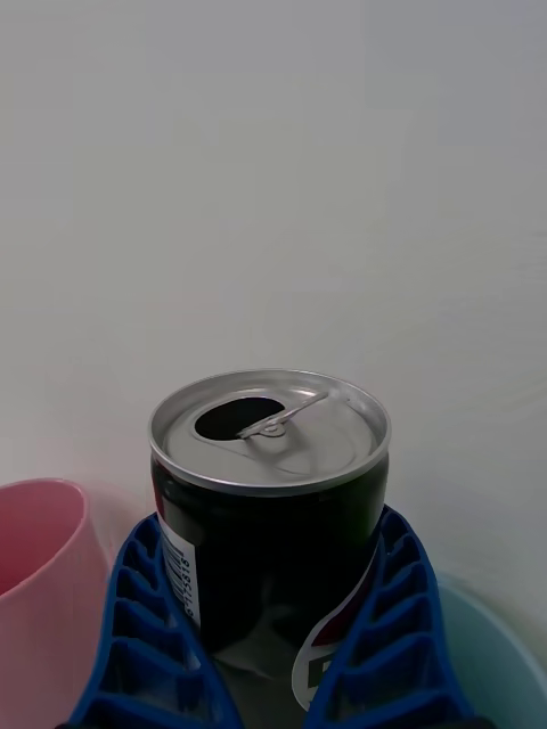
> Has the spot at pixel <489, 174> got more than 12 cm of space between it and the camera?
yes
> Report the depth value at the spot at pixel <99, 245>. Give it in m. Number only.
0.304
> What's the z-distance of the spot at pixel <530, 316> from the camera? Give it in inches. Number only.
7.1
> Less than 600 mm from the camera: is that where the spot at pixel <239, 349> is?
yes
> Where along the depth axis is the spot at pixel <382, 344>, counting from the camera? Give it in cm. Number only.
22.0
